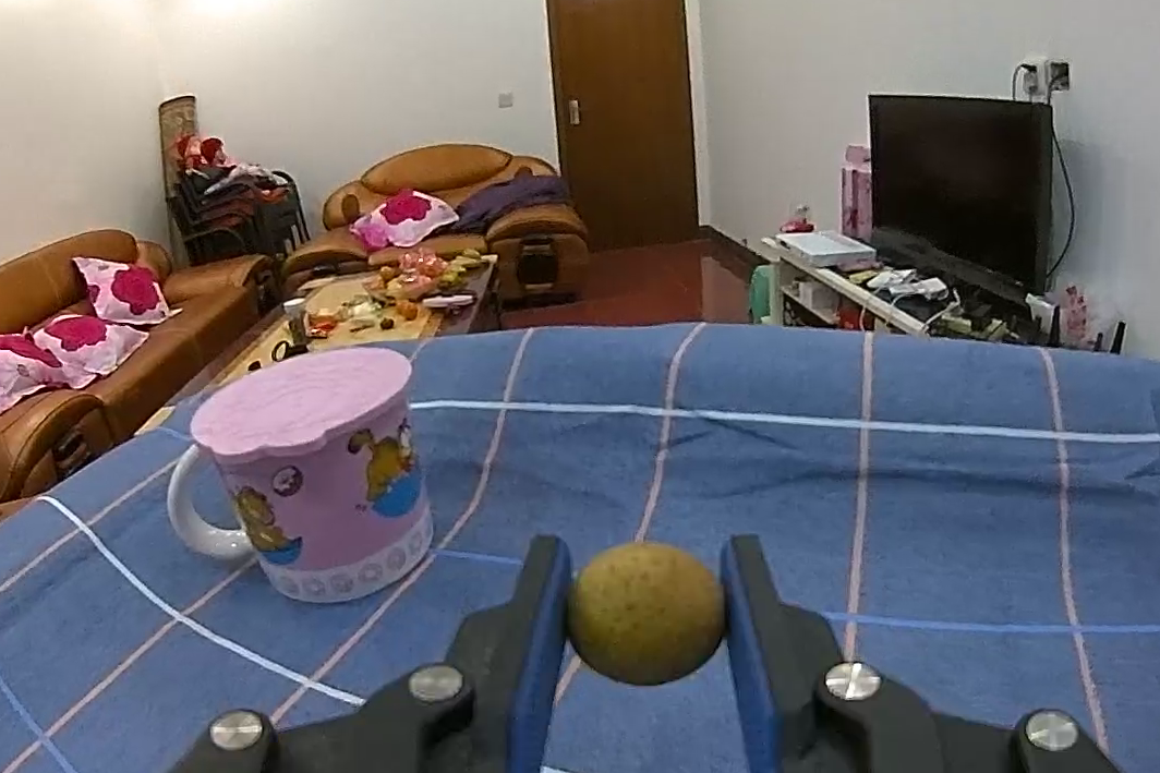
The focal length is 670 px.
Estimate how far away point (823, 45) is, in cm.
240.4
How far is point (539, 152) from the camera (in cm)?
398.7
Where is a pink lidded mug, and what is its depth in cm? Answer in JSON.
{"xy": [312, 471], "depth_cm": 22.7}
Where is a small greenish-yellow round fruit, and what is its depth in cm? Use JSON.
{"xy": [645, 614], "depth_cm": 10.2}
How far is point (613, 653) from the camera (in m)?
0.102
